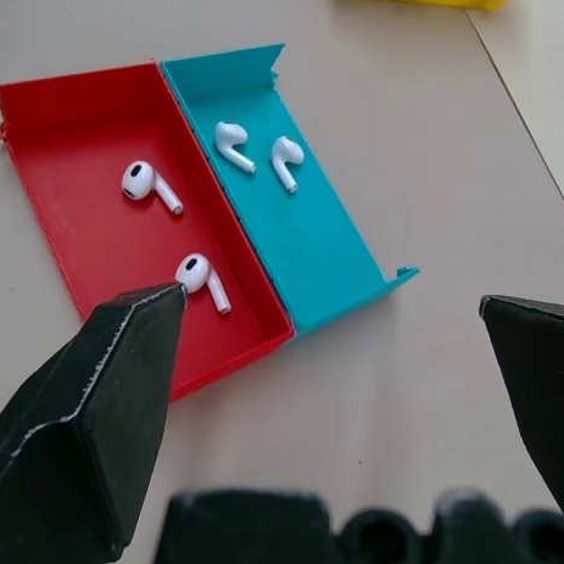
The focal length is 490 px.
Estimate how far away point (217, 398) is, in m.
0.210
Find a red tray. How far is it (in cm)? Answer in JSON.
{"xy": [72, 128], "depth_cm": 22.9}
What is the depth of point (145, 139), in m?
0.242
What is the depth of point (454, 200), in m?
0.302
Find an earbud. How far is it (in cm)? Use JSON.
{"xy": [194, 273], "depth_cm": 21.3}
